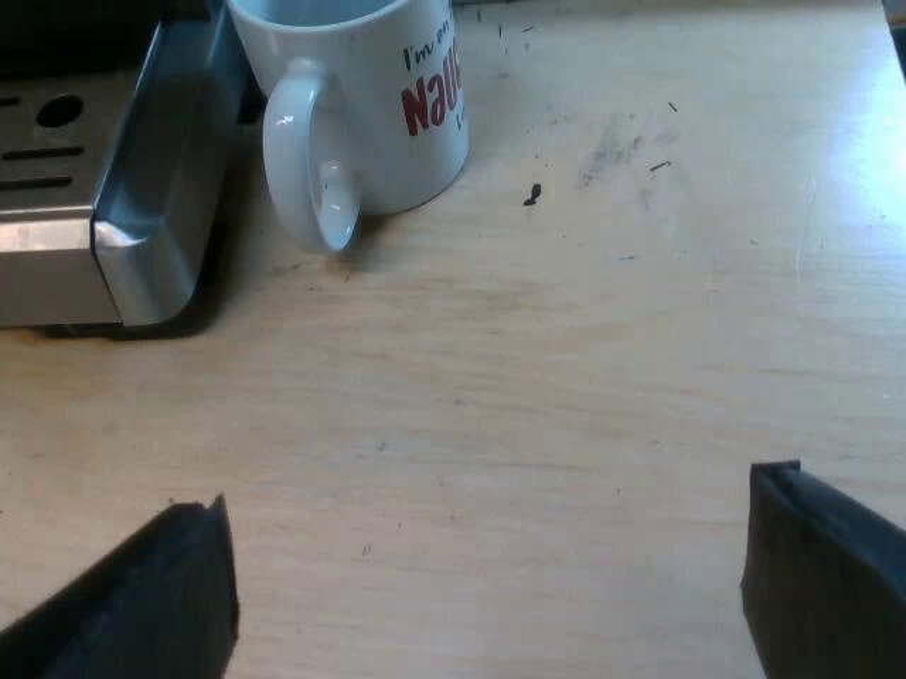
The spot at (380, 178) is 2.4 centimetres above the table.
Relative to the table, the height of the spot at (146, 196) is 5.3 centimetres.
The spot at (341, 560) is 0.0 centimetres above the table.
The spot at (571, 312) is 0.0 centimetres above the table.
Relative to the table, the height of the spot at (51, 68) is 5.8 centimetres.
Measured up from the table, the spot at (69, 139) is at 5.9 centimetres.
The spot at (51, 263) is 4.8 centimetres above the table.
